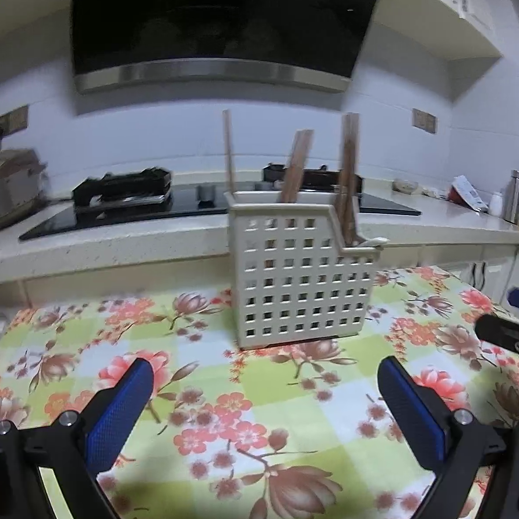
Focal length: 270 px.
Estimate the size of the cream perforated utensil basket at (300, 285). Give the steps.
True size ~ 16.1 cm
Edge pixels: (301, 192), (311, 338)
Size in pixels = sqrt((311 - 301)**2 + (338 - 192)**2) = 146 px
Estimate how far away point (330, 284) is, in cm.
25.7
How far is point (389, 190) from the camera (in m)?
1.03
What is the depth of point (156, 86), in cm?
66.1
